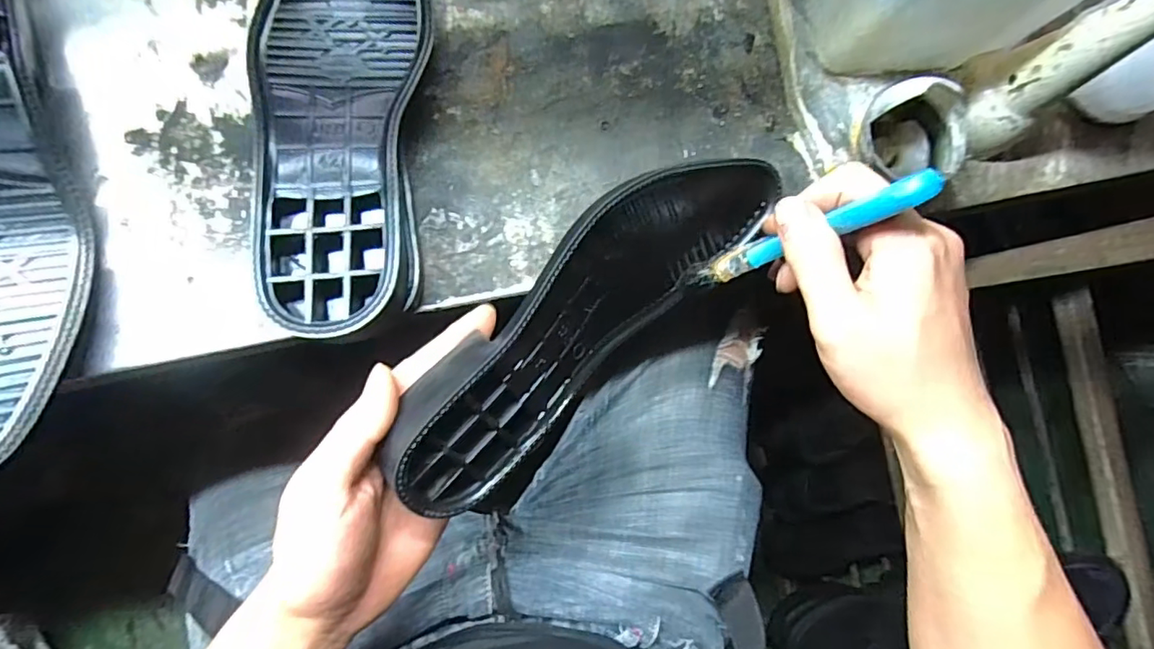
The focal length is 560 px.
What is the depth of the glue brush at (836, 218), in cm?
29.3
